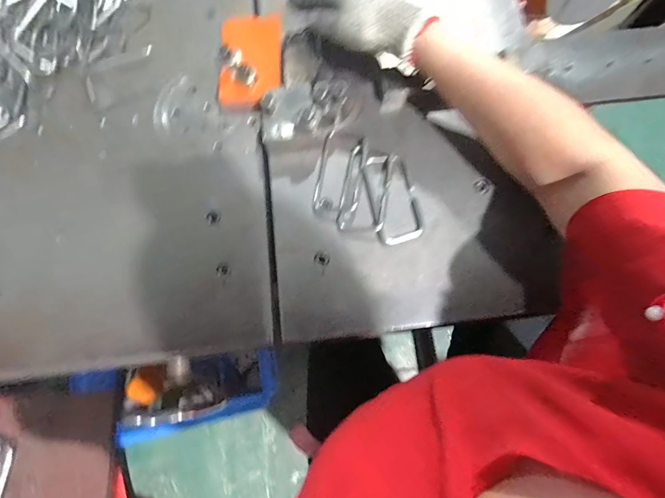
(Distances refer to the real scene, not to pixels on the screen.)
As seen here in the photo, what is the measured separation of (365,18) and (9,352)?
521mm

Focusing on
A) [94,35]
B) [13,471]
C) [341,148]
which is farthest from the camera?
[13,471]

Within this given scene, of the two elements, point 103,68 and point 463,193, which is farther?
point 103,68

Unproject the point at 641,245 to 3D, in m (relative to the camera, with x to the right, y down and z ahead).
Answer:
(0.222, -0.002, 0.235)

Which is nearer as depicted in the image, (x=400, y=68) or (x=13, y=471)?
(x=400, y=68)

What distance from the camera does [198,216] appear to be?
37.5 cm

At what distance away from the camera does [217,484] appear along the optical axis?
41.00 inches

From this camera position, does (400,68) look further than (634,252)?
Yes

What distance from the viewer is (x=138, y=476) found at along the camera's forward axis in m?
1.06

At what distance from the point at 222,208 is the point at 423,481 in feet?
1.06

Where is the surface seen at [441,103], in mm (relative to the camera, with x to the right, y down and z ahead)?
(128, -170, 381)

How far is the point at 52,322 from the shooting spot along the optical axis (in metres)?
0.35

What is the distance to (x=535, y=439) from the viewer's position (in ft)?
0.71

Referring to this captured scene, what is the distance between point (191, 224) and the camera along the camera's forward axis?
373 millimetres

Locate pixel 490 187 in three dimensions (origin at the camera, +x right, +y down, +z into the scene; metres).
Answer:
(0.181, -0.070, 0.373)

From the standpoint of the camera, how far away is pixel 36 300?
1.185ft

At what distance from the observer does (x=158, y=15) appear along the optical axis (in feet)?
1.51

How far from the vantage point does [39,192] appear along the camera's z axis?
38.7cm

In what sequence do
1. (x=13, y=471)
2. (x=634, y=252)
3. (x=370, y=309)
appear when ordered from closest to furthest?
(x=634, y=252) < (x=370, y=309) < (x=13, y=471)

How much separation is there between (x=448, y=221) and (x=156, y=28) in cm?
47.5

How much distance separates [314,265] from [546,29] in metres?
1.15

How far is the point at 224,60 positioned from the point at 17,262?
13.17 inches

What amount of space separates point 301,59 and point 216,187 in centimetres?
19.4
